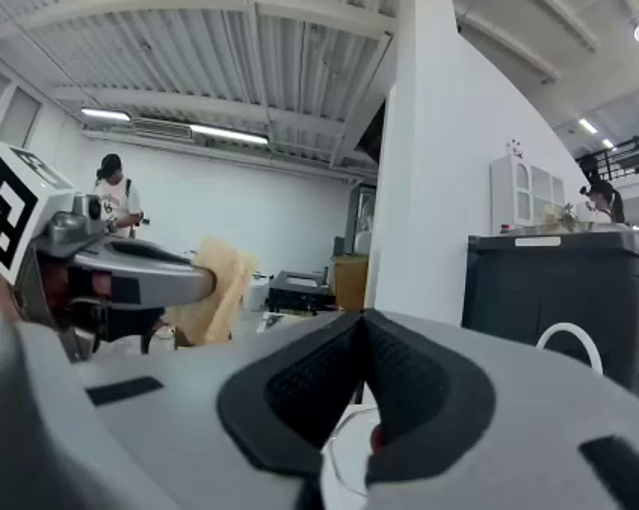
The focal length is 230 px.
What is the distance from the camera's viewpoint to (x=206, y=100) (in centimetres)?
261.8

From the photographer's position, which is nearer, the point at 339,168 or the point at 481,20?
the point at 481,20

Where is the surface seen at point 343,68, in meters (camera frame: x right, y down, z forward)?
(0.177, -1.869, 1.803)

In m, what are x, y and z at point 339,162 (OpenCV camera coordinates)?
(0.325, -1.673, 3.880)

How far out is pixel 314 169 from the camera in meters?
4.227

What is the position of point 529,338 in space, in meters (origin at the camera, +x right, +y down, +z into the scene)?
(0.570, 0.280, 0.490)

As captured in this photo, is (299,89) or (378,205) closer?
(378,205)

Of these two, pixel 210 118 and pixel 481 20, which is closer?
pixel 481 20

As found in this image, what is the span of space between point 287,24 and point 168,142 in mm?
3650

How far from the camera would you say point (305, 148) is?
3.705 meters

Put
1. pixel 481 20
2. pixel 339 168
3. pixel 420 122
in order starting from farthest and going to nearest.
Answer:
pixel 339 168 → pixel 481 20 → pixel 420 122

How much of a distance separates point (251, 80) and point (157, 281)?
9.963ft

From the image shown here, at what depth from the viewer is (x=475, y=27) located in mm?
1590

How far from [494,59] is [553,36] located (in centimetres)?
292.6

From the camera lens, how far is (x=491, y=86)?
5.338 ft

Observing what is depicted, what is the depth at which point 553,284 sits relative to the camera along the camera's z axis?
0.434 m

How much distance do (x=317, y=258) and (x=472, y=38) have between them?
4485 millimetres

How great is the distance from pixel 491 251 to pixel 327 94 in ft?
8.588

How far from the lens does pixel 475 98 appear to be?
5.208 feet

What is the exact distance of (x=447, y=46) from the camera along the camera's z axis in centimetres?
63.0

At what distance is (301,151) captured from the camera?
4.035 m

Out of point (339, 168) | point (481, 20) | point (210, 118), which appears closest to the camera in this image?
point (481, 20)

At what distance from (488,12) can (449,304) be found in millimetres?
4031
